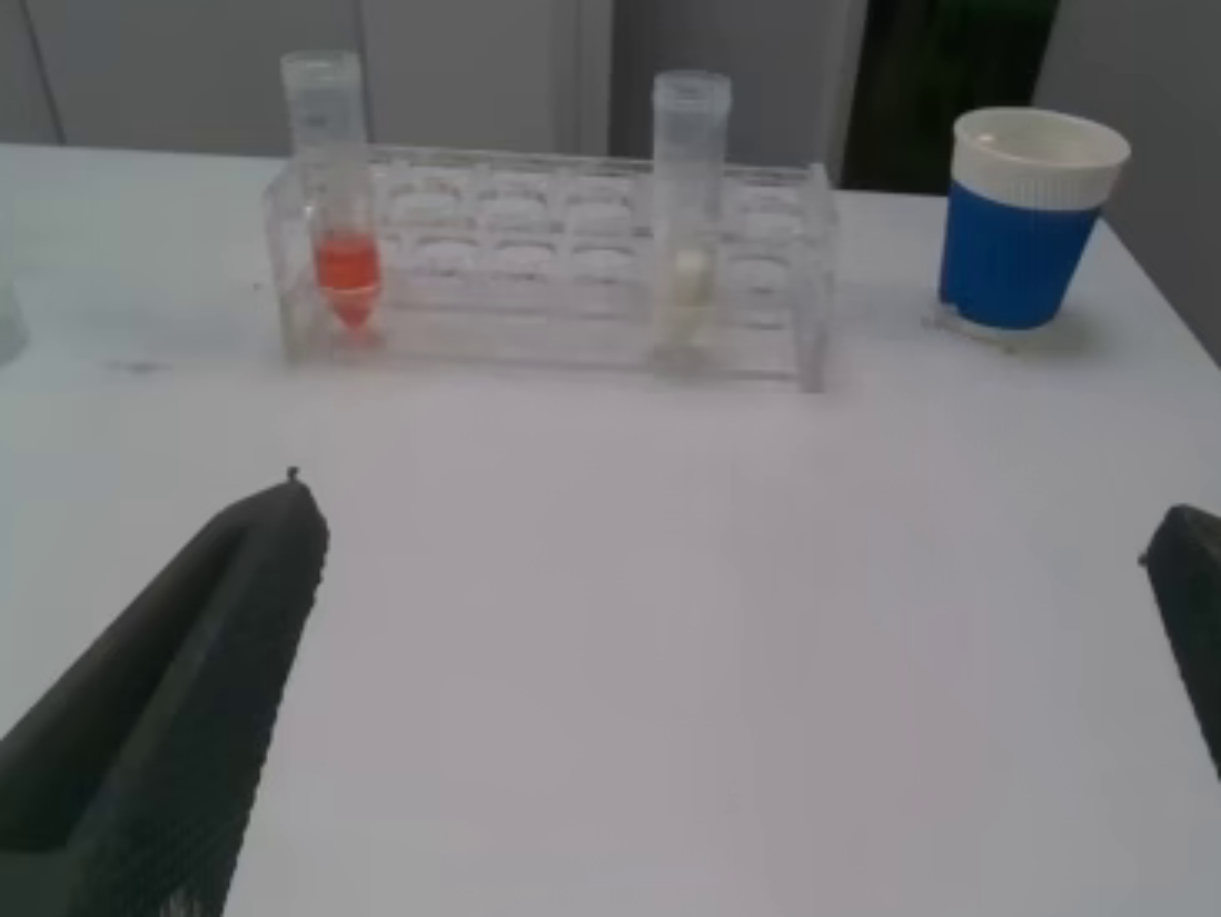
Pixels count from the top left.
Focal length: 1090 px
true length of the blue paper cup: 10.4 cm
the blue paper cup aperture needed: 6.2 cm
